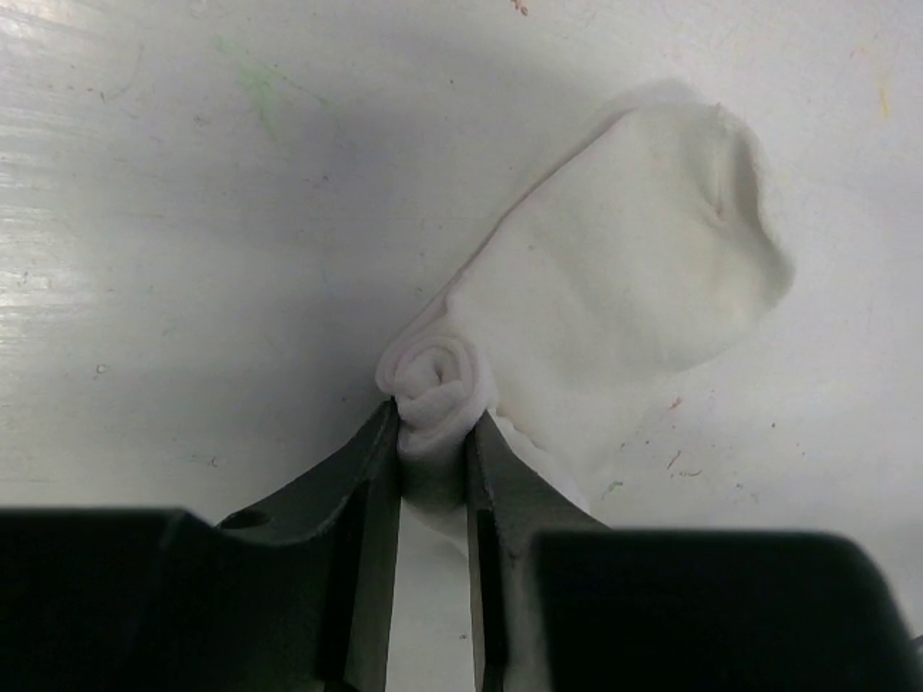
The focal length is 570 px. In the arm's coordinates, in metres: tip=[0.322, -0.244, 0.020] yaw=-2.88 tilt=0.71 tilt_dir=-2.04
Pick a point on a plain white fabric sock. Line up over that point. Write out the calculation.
Plain white fabric sock: at (636, 263)
Going straight down, the gripper lands at: (416, 398)
Gap right in the image ≈ 0.071 m
Gap up in the image ≈ 0.033 m
Image right, in the arm's axes = (cos(yaw), sin(yaw)) = (cos(-2.88), sin(-2.88)) = (-0.966, -0.259)
Image up, in the arm's axes = (-sin(yaw), cos(yaw)) = (0.259, -0.966)
Move = gap right * image right + gap up * image up = 0.071 * (-0.966, -0.259) + 0.033 * (0.259, -0.966) = (-0.060, -0.050) m
Goal = tip + move = (0.322, -0.244) + (-0.060, -0.050) = (0.262, -0.294) m
Distance to move = sqrt((-0.060)^2 + (-0.050)^2) = 0.078 m
Lined up before moving (within 0.02 m)? 0.078 >= 0.02, so no
